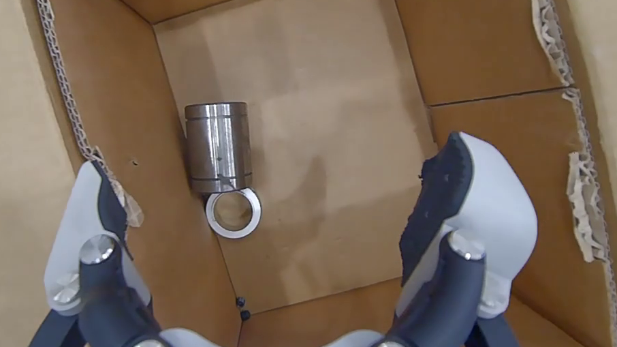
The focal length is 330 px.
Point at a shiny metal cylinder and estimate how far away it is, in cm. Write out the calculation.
Pixel: (218, 133)
Edges: (215, 103), (221, 192)
Span in pixels = sqrt((221 - 215)^2 + (192 - 103)^2) = 89 px
Actual span: about 6.9 cm
Depth = focal length * actual span / span in pixels = 330 * 6.9 / 89 = 25.6 cm
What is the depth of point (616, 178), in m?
0.140
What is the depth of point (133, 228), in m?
0.168
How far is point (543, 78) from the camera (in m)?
0.158
